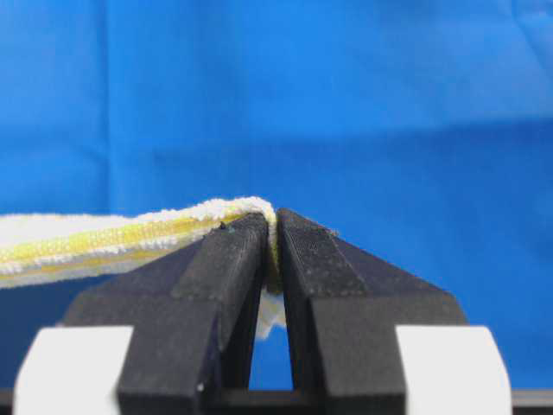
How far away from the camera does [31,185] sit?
283mm

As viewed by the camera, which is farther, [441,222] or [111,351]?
[441,222]

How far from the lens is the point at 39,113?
0.992 feet

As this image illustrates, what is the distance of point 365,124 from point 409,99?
1.31 inches

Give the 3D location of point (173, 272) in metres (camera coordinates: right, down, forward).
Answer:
(-0.019, 0.014, 0.112)

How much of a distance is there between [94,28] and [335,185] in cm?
17.3

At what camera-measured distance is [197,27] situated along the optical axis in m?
0.337

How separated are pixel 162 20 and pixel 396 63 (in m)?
0.146

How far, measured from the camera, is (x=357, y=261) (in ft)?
0.382

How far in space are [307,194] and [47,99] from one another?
0.506ft

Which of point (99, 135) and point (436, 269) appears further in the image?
point (99, 135)

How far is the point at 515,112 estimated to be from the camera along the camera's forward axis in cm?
32.7

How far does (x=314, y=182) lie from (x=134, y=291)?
0.205 meters

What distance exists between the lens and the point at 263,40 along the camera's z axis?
33.8cm

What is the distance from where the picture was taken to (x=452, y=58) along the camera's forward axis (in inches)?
13.40

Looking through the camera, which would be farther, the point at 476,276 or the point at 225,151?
the point at 225,151

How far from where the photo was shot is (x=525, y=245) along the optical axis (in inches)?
11.39

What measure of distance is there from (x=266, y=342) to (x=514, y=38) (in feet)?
0.825

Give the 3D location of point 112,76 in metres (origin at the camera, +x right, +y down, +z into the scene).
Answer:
(-0.090, -0.074, 0.319)

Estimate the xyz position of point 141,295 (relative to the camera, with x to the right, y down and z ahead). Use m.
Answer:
(-0.023, 0.016, 0.099)

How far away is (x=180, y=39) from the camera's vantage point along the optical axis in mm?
333
